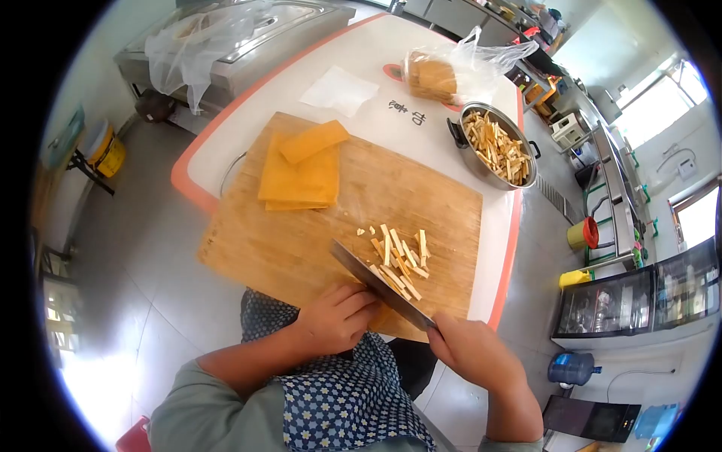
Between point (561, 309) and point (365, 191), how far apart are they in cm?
195.9

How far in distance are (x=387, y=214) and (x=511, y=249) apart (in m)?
0.331

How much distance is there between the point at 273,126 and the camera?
1.250ft

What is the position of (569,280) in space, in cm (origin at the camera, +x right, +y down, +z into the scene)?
(166.3, 44.5, 152.8)

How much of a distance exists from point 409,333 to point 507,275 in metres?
0.291

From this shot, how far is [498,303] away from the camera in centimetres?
45.4

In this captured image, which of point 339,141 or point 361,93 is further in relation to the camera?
point 361,93

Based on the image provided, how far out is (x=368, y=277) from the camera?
0.363m

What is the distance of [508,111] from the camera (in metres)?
0.691

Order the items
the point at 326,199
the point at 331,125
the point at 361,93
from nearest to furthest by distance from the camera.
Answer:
1. the point at 326,199
2. the point at 331,125
3. the point at 361,93

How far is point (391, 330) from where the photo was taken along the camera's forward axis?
0.343 metres

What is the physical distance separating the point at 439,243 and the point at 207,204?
0.428m

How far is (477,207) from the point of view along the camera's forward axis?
1.550 feet

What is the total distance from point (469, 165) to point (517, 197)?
18.4 centimetres

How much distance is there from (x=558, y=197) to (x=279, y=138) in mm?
2665

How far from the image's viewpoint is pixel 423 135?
0.529 m

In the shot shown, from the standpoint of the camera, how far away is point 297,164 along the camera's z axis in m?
0.363

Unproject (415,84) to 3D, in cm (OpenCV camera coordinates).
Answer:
(8.9, -38.9, 52.5)

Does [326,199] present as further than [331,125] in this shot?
No

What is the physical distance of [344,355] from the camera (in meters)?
0.442

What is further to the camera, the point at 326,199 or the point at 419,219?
the point at 419,219

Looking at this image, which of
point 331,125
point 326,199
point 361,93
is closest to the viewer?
point 326,199

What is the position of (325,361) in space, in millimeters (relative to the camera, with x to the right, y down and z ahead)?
(-92, 212, 326)
